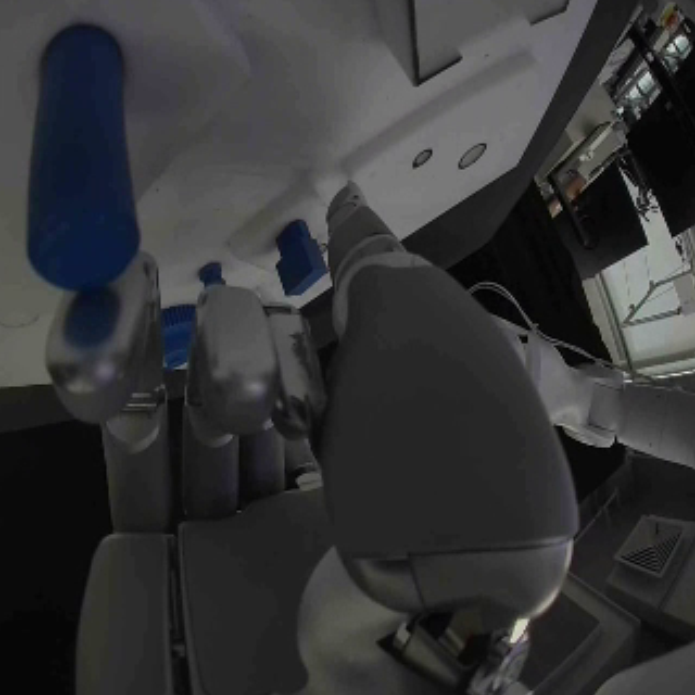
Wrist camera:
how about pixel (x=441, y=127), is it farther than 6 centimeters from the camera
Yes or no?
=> yes
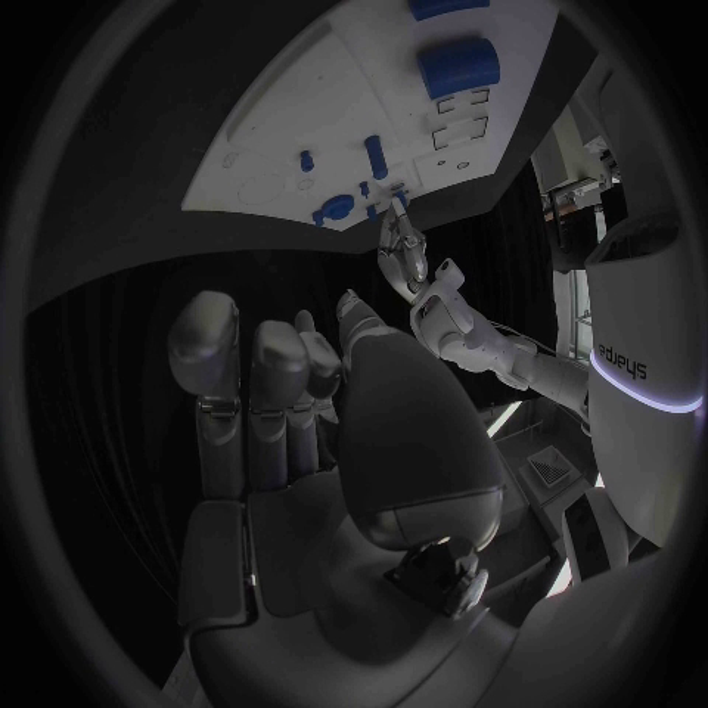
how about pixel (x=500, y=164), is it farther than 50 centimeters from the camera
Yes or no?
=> no
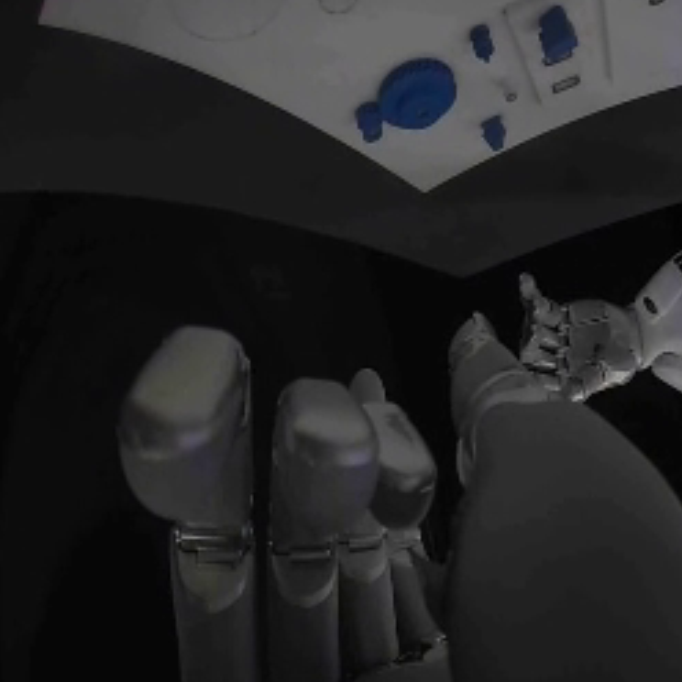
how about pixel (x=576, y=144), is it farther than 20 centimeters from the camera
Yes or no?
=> yes
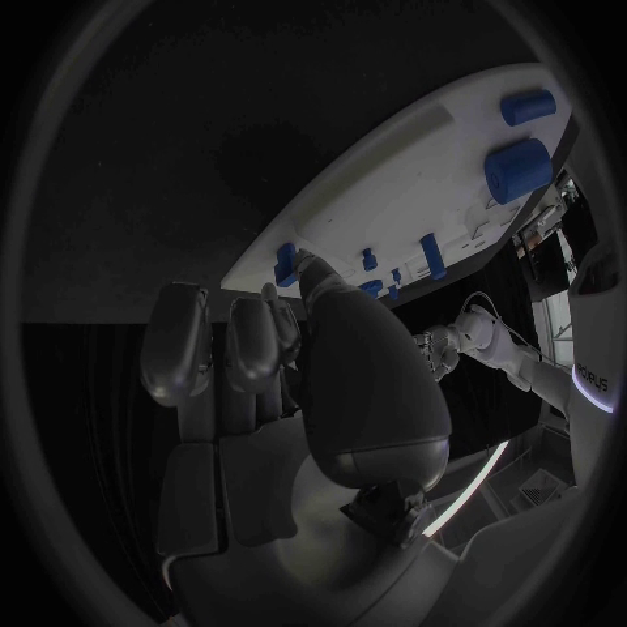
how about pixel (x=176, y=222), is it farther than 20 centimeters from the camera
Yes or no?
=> no
